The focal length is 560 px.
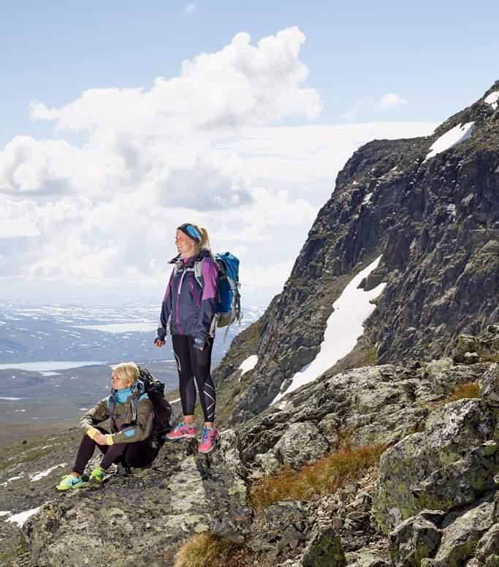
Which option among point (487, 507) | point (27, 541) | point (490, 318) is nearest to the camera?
point (487, 507)

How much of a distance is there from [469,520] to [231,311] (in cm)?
634

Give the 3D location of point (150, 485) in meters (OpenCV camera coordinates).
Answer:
(-2.08, 4.25, 11.78)

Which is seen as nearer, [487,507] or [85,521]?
[487,507]

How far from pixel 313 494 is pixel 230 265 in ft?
16.4

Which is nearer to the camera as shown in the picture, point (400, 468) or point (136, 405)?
point (400, 468)

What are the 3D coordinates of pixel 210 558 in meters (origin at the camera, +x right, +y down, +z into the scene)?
(-0.65, 4.63, 9.42)

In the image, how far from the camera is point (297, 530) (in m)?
9.66

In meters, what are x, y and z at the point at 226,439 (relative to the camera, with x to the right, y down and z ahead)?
(-0.56, 3.74, 13.44)

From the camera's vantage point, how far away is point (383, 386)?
1505 cm

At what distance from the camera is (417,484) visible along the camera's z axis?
8.76 meters

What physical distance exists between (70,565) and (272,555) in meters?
3.72

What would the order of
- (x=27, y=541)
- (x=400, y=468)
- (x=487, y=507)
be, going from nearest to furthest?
1. (x=487, y=507)
2. (x=400, y=468)
3. (x=27, y=541)

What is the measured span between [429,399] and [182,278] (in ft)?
21.7

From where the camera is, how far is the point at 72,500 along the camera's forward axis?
11117 mm

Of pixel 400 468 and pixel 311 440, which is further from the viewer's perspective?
pixel 311 440

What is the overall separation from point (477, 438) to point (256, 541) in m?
4.14

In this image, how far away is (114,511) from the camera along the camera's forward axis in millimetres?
10953

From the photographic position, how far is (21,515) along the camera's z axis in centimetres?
7675

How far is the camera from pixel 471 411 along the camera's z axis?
9086 mm

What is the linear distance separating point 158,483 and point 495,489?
267 inches

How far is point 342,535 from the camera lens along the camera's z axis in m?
9.13

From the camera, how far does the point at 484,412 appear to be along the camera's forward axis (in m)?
9.05
